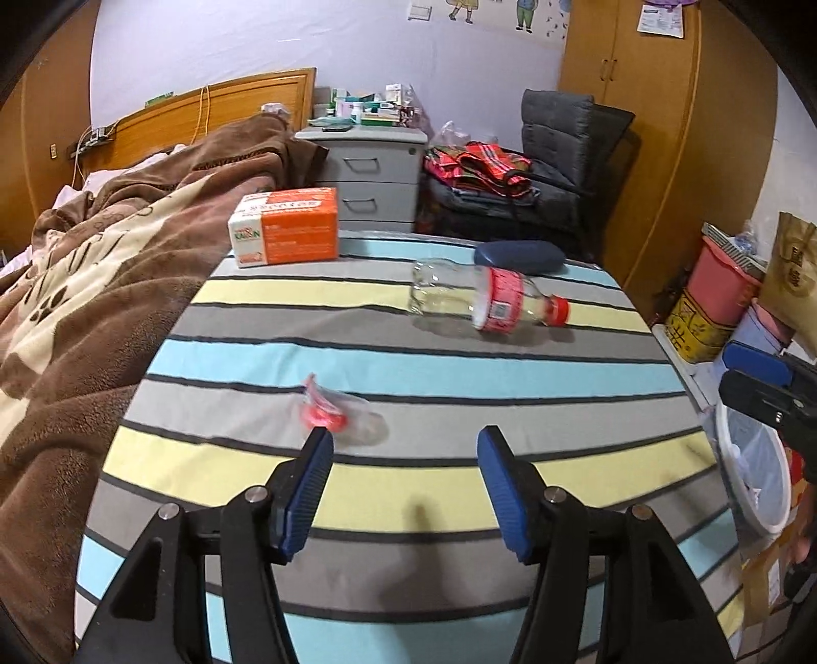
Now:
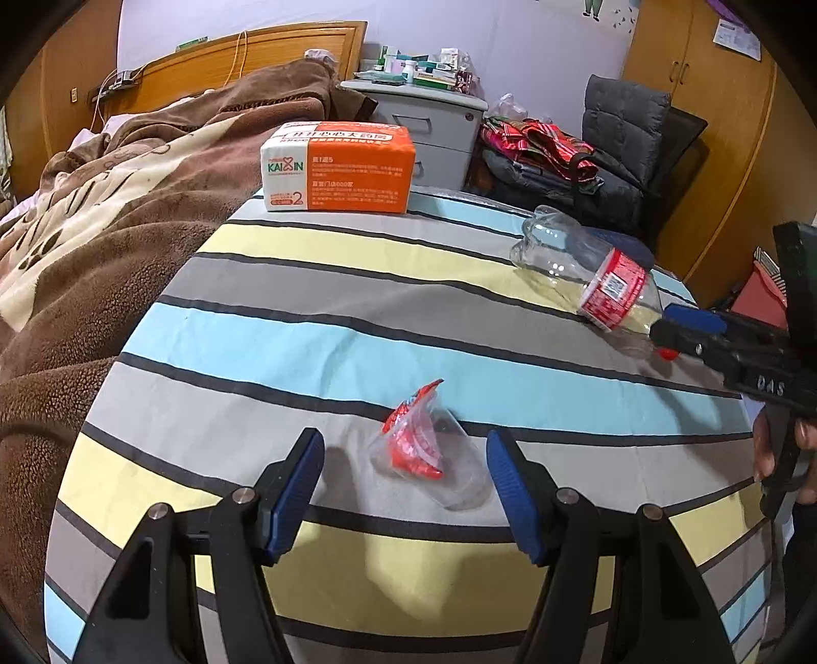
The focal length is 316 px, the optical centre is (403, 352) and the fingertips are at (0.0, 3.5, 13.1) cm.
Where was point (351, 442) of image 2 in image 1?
[293, 412]
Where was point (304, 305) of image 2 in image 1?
[266, 332]
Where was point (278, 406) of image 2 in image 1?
[252, 394]
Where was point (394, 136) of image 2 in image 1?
[322, 201]
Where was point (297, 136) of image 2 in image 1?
[253, 210]
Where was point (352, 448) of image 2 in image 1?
[294, 416]
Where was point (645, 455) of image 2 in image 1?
[524, 413]
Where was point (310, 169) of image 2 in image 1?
[264, 235]
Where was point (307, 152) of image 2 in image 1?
[261, 223]
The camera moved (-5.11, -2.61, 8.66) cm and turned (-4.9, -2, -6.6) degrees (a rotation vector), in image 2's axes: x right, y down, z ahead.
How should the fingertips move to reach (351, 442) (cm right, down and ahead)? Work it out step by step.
In image 1: (293, 412)
Lens distortion: small
Corrected for the turn = (293, 412) rotated by (4.9, 2, 6.6) degrees = (302, 372)
Disparity in y = 372 - 442 = -70 px
Pixels from centre = 372 - 352 = 20 px
Depth = (focal length × move down - pixels from centre × move ahead) / disparity = (316 × (-2.61) - 20 × 8.66) / (-70) = (-824.76 - 173.2) / (-70) = -997.96 / (-70) = 14.3 cm
Right of the camera ≈ -2.5 cm
Down from the camera ≈ 4.2 cm
From the fingertips = (right, down, depth) - fingertips = (-2.5, 4.2, 14.3) - (0.0, 3.5, 13.1) = (-2.5, 0.7, 1.2) cm
Between the fingers? maybe
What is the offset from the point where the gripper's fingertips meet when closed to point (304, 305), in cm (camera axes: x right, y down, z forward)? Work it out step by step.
In image 1: (266, 332)
Lens distortion: too large to triangulate
Estimated depth ≈ 17.9 cm
Right of the camera ≈ -5.9 cm
Down from the camera ≈ -2.8 cm
From the fingertips = (right, down, depth) - fingertips = (-5.9, -2.8, 17.9) - (0.0, 3.5, 13.1) = (-5.9, -6.3, 4.8) cm
Between the fingers? no
